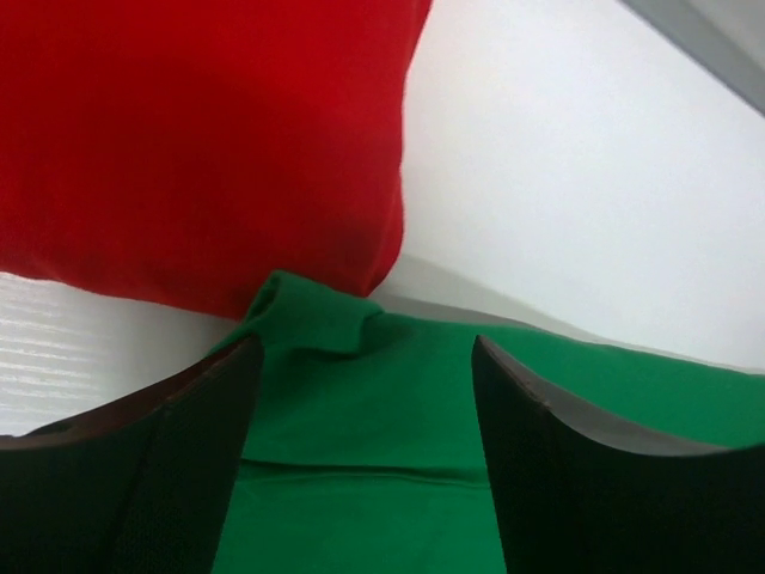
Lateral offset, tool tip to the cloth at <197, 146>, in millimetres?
The off-center distance of the cloth at <197, 146> from the gripper centerline is 46 mm to the left.

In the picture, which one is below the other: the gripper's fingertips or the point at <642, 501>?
The point at <642, 501> appears below the gripper's fingertips in the picture.

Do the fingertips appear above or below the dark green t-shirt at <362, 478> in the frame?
The fingertips appear above the dark green t-shirt at <362, 478> in the frame.

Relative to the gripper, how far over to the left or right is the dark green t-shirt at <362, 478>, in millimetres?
Lining my fingers up with the dark green t-shirt takes a sideways move of 3 mm to the left.

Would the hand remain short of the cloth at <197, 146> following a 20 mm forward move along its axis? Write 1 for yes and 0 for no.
1

